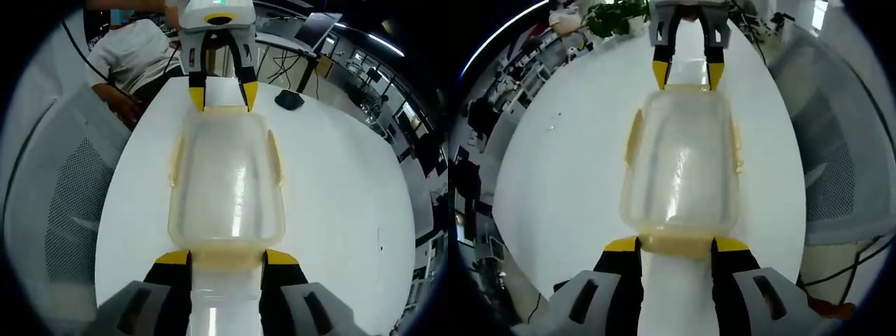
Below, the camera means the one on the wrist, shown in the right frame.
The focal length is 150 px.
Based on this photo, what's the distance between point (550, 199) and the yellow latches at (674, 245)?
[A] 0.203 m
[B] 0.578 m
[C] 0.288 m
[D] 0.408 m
[C] 0.288 m
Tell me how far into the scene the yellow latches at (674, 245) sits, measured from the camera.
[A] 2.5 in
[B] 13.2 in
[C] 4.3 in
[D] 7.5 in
[C] 4.3 in
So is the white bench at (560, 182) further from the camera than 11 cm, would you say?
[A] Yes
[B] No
[A] Yes
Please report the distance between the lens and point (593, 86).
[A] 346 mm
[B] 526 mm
[A] 346 mm
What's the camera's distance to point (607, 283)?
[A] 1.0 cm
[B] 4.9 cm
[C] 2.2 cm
[B] 4.9 cm
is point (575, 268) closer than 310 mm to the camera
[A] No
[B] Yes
[B] Yes
